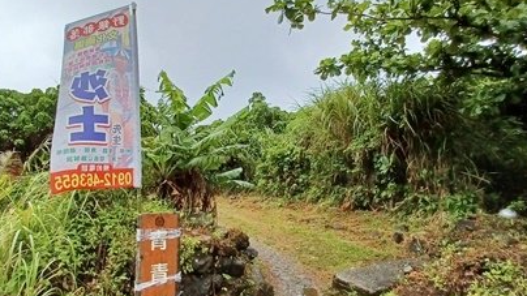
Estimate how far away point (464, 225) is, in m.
3.83
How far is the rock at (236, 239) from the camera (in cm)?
338.3
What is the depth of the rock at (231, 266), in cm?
323.6
